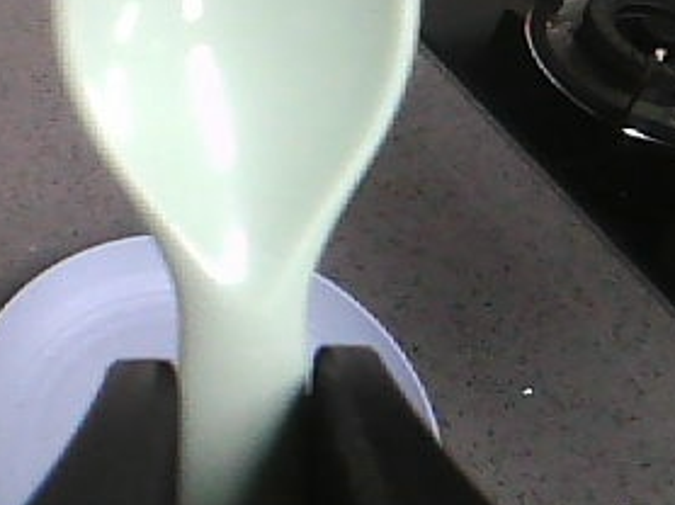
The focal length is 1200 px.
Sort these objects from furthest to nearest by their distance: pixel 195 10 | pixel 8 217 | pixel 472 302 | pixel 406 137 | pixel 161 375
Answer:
1. pixel 406 137
2. pixel 472 302
3. pixel 8 217
4. pixel 195 10
5. pixel 161 375

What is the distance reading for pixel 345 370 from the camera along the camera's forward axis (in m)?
0.11

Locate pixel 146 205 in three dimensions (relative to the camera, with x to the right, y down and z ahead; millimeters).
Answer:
(-20, -5, 124)

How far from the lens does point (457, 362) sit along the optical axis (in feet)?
2.13

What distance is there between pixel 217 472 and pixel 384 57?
0.159 feet

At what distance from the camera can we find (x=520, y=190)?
751mm

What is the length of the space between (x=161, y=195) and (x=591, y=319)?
59.5 centimetres

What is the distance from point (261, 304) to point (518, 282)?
0.59 meters

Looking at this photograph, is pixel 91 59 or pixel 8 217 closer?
pixel 91 59

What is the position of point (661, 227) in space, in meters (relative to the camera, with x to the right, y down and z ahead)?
(0.197, -0.017, 0.757)

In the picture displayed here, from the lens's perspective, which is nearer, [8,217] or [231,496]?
[231,496]

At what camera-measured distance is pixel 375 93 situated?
13.1cm

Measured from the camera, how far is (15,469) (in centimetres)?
52.0

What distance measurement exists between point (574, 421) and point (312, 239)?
54.2 cm

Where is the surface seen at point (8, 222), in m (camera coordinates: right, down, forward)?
(-0.173, -0.016, 0.625)

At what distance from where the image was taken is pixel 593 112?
80.6 centimetres

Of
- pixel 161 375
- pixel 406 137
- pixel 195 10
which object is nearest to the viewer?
pixel 161 375

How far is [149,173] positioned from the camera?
12.6cm

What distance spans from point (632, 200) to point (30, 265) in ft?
1.23

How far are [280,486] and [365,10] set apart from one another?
5.2cm

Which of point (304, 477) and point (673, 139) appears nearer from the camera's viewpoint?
point (304, 477)

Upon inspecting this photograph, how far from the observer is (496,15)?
2.825 feet

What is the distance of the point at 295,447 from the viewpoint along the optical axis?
11.6 centimetres
